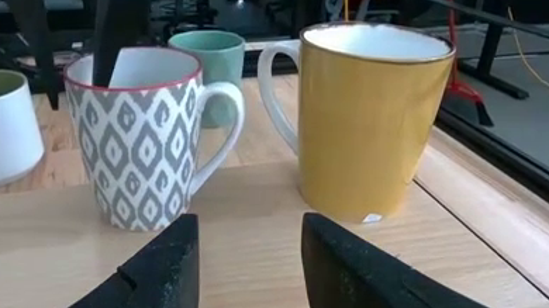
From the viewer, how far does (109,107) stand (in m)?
0.241

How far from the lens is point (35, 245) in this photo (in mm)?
279

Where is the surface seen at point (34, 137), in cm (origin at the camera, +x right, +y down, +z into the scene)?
(-23.7, -1.7, 42.5)

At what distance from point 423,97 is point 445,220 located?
104 mm

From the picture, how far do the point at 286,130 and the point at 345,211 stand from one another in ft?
0.262

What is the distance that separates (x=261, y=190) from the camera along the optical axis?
35.6 centimetres

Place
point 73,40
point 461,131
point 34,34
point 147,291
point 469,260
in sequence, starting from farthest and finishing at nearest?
point 73,40 → point 461,131 → point 469,260 → point 34,34 → point 147,291

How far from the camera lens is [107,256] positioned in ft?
0.905

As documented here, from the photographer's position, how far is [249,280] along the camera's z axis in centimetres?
26.9

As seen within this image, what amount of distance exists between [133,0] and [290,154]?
287 millimetres

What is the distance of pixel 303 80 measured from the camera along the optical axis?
29.8 centimetres

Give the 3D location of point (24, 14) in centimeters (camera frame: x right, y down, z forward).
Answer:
(-13.4, -7.5, 22.9)

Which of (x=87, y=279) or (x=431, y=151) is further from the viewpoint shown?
(x=431, y=151)

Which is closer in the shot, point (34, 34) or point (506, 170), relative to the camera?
point (34, 34)

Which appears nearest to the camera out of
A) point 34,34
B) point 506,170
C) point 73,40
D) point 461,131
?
point 34,34

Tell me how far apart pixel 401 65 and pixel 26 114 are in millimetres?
336

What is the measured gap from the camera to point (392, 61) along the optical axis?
10.16 inches

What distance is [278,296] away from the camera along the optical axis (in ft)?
0.856

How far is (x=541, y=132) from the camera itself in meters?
2.612

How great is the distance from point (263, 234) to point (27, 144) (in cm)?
25.9

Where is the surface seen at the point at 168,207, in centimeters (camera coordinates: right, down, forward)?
(-6.9, 3.5, 29.1)

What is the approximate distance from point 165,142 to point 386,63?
0.427ft

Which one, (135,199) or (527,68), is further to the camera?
(527,68)
